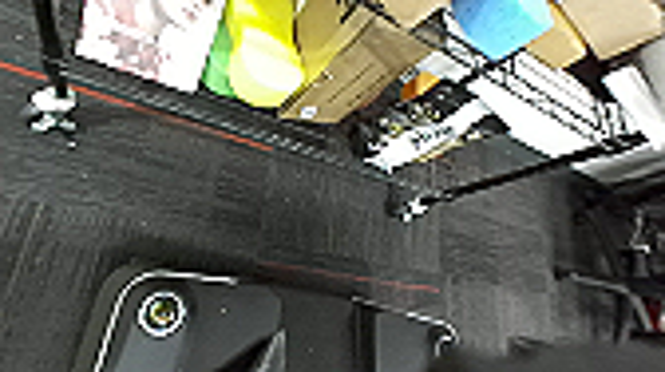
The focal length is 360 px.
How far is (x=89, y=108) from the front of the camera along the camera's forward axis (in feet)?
2.36

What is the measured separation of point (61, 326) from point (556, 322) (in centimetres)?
163.1

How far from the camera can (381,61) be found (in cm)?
56.4

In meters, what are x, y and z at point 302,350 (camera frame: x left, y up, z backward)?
(0.047, -0.290, -0.665)

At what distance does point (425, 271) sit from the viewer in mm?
1113

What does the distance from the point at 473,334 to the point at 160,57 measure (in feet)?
3.83

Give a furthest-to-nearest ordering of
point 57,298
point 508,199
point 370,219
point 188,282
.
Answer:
1. point 508,199
2. point 370,219
3. point 57,298
4. point 188,282

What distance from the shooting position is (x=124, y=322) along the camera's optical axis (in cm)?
46.1

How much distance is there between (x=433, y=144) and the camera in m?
0.73

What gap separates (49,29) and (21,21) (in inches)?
13.38

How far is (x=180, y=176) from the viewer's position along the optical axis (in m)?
0.79

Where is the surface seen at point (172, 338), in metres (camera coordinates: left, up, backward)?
(0.211, -0.194, -0.480)

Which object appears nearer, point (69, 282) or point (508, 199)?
point (69, 282)

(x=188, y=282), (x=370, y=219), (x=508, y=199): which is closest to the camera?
(x=188, y=282)

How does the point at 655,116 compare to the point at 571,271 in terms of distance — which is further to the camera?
the point at 571,271

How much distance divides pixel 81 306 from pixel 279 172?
1.648ft

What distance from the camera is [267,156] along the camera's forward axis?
91.4 cm

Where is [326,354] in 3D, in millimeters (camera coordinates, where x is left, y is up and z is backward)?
(3, -310, -692)

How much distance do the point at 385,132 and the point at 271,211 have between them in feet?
1.13

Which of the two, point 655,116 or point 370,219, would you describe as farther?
point 370,219

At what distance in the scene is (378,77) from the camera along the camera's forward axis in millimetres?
608

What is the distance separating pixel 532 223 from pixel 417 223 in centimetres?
68.3

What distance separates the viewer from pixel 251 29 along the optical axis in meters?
0.57
